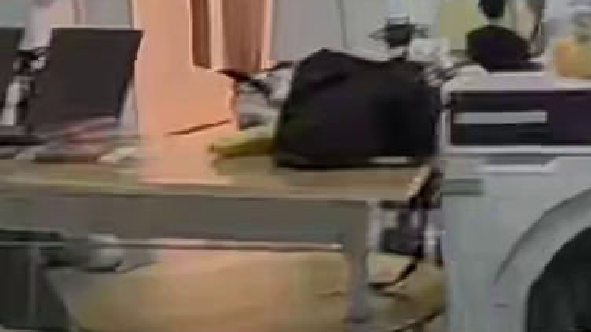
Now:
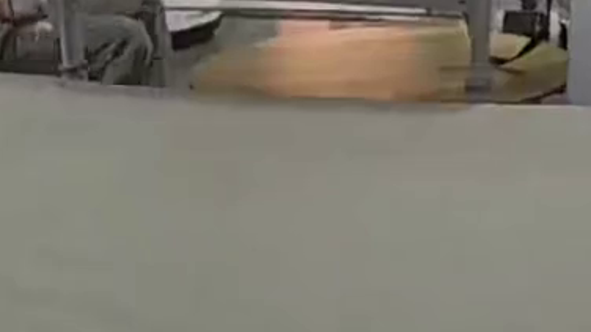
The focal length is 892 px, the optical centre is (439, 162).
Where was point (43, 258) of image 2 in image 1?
out of view
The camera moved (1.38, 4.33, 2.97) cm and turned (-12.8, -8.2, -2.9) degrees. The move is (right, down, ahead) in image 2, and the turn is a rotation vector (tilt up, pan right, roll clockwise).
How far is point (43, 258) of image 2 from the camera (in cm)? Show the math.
Match in image 1: out of view, so can't triangulate
Depth by eye: about 58.6 cm
